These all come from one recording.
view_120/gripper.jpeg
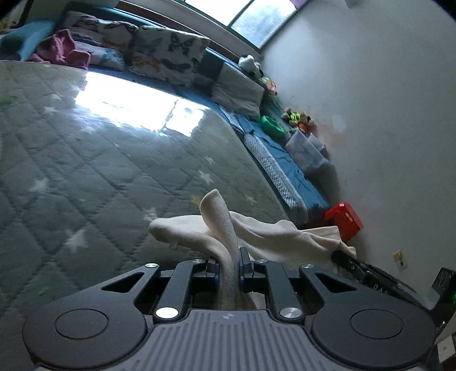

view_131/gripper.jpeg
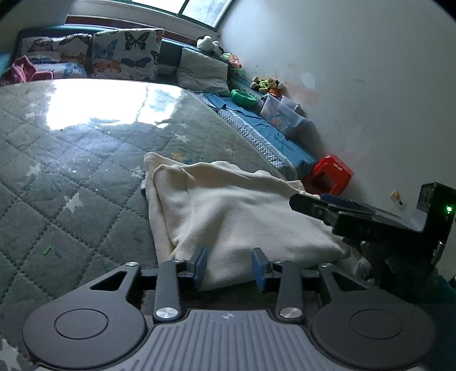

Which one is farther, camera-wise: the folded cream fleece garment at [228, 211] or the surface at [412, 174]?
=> surface at [412, 174]
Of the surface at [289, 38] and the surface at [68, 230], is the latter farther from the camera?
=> no
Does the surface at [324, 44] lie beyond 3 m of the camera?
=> no
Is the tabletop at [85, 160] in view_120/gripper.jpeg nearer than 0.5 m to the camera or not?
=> yes
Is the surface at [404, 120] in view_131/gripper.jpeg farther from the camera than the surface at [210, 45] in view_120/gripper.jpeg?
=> no
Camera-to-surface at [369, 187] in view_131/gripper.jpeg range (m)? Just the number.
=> 1.64
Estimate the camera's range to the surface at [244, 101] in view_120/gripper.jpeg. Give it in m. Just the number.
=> 1.97
